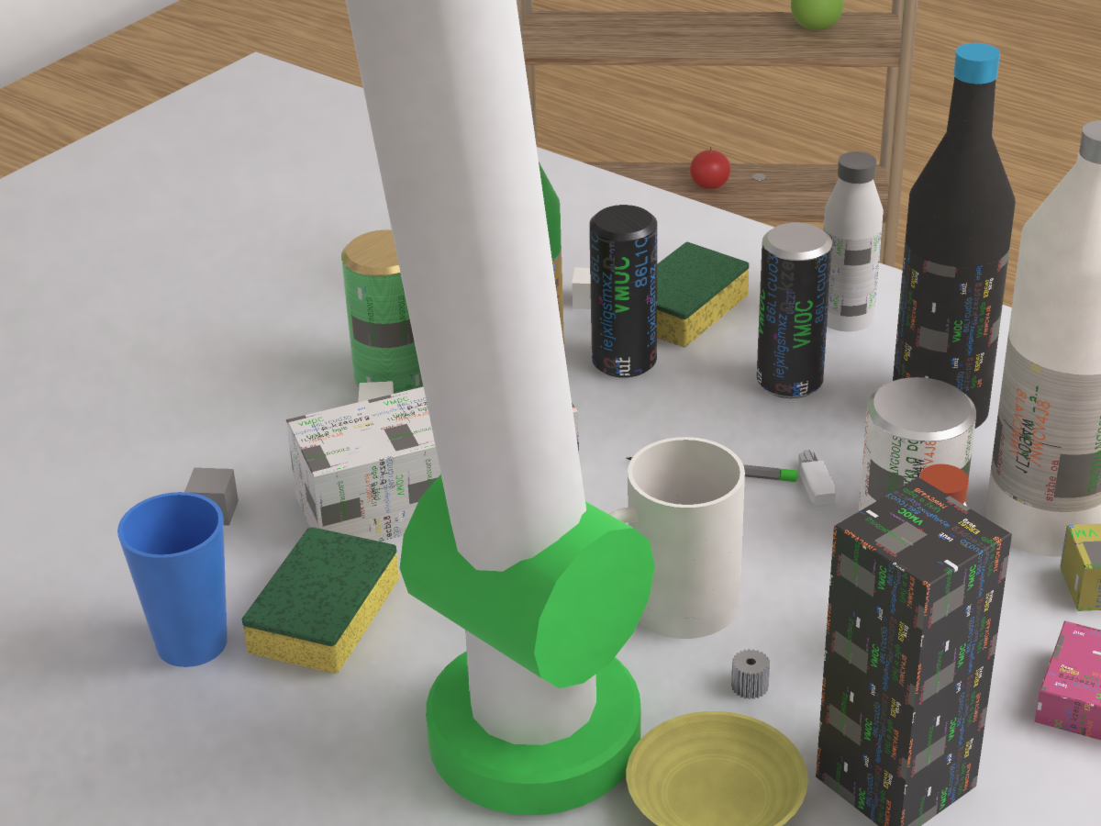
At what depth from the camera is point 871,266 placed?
1575 millimetres

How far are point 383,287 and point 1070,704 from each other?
0.60 meters

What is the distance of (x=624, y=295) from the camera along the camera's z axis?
4.954 ft

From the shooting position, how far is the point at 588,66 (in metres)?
4.16

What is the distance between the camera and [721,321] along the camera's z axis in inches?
63.95

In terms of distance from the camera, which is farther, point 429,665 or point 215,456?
point 215,456

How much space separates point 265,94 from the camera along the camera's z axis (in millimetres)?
2002

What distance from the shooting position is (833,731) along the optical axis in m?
1.16

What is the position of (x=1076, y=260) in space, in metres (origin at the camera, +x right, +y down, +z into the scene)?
(0.335, -0.097, 1.231)

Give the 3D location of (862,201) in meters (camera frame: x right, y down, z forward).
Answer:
(0.249, -0.169, 1.542)

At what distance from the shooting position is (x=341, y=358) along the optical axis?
1595 mm

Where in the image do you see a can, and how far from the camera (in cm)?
(793,309), 147.7 cm

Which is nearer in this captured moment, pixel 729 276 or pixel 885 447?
pixel 885 447

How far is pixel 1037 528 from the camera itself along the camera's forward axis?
53.27 inches

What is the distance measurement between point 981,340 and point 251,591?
1.858 ft

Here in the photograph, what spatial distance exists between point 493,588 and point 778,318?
474 millimetres

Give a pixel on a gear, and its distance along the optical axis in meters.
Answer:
[750, 674], 1.242 meters

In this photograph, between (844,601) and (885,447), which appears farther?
(885,447)

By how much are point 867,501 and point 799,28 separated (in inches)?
69.27
